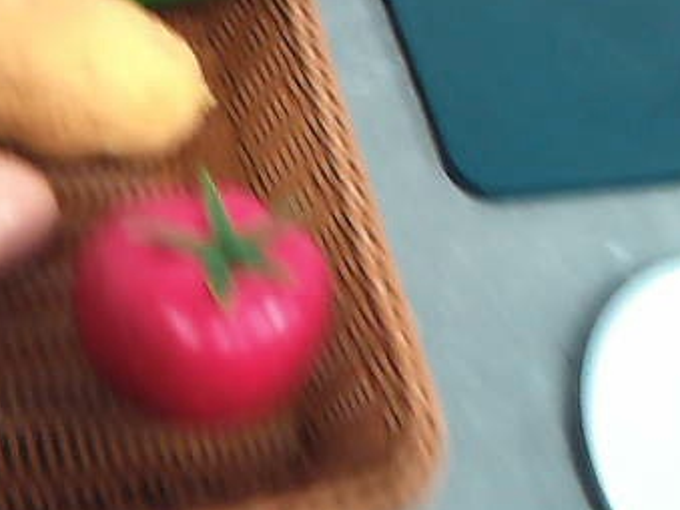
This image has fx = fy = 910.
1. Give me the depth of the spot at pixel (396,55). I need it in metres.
0.47 m, roughly.
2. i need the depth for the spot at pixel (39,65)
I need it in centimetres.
Looks like 34 cm.
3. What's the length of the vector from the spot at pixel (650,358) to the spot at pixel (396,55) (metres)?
Roughly 0.20 m in a straight line.
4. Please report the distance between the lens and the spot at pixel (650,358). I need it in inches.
Looks like 16 in.
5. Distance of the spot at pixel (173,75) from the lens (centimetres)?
36 cm from the camera.
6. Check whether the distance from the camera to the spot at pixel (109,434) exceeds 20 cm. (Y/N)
Y.
